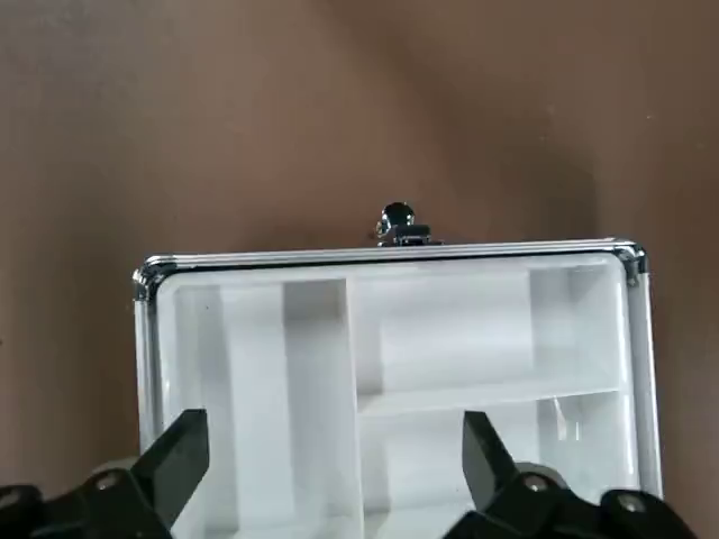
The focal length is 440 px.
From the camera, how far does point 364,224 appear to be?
0.32 metres

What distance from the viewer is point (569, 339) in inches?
10.03

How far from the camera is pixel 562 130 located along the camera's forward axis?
34.9 cm

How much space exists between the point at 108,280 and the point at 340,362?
0.584ft

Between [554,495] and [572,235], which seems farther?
[572,235]

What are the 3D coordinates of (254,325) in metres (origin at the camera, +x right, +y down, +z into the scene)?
(-0.057, 0.027, 0.234)

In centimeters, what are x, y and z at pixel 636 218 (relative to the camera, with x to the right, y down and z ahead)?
(22.6, -4.7, 35.6)

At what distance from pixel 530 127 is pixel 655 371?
8.80 inches

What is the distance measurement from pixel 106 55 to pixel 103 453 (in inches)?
10.79

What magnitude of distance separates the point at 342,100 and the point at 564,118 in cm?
18.1

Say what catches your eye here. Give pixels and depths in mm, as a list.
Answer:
- partition [382, 372]: 242 mm

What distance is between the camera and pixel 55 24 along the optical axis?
29.7cm

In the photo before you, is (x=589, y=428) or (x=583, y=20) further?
(x=583, y=20)

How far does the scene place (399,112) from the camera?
0.33 meters

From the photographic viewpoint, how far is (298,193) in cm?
31.7

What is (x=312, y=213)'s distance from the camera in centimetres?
31.8

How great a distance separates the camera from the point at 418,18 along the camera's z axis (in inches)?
13.18

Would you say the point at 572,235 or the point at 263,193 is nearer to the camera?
the point at 263,193
